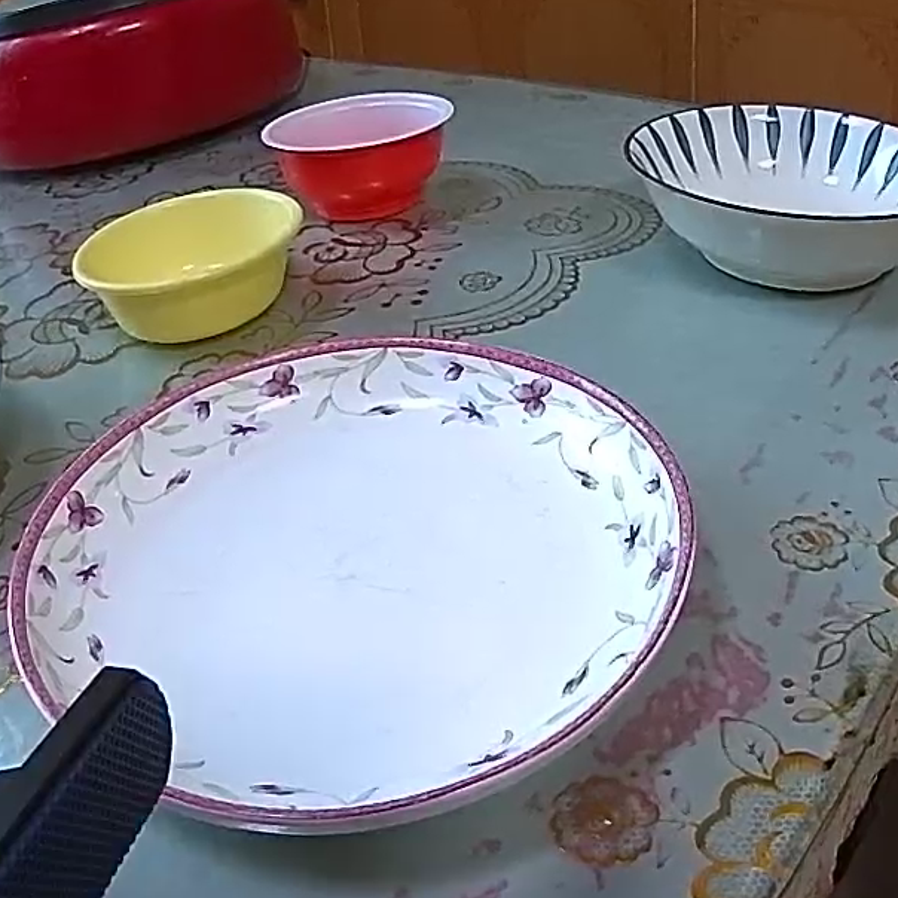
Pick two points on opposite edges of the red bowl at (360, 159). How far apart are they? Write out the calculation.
Physical size ≈ 9.5 cm
Edge pixels: (281, 171), (442, 144)
Apparent size = √((442 - 281)² + (171 - 144)²) = 163 px
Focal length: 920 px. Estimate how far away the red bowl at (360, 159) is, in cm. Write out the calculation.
Depth = focal length · physical size / apparent size = 920 · 9.5 / 163 = 53.6 cm
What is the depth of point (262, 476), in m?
0.321
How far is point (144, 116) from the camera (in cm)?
66.3
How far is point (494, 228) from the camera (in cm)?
51.9
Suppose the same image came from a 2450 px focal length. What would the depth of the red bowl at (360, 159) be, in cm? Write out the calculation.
Depth = focal length · physical size / apparent size = 2450 · 9.5 / 163 = 142.8 cm
